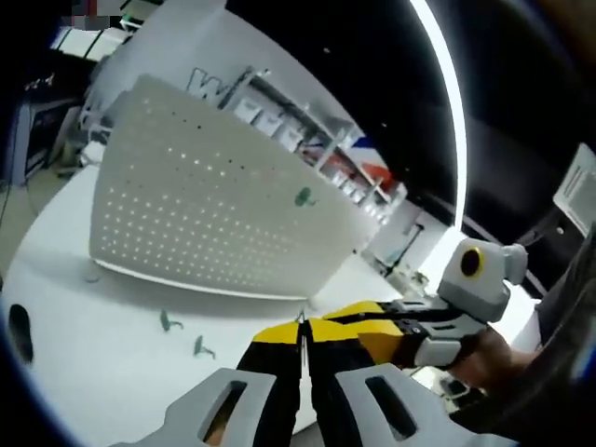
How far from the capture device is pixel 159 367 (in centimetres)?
19.7

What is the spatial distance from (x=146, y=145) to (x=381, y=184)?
4908mm

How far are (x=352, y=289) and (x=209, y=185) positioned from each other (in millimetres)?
1000

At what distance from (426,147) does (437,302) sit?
3.597 meters

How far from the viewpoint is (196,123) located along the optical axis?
0.241 meters

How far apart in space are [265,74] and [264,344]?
2.351 meters

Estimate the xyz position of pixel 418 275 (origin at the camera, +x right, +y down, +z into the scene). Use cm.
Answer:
(250.3, 100.4, 358.8)

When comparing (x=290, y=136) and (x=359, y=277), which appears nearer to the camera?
(x=359, y=277)

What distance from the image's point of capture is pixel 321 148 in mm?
3082

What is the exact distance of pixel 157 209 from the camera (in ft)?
0.910

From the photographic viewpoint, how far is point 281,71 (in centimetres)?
215.0

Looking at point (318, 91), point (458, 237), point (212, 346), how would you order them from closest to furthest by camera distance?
point (212, 346), point (318, 91), point (458, 237)

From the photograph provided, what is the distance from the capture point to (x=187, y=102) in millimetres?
214

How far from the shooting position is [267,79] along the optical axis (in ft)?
5.583

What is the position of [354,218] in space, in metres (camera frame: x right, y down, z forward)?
(0.158, -0.028, 0.568)

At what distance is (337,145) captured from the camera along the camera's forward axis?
270.0 centimetres

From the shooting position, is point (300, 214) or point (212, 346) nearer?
point (212, 346)
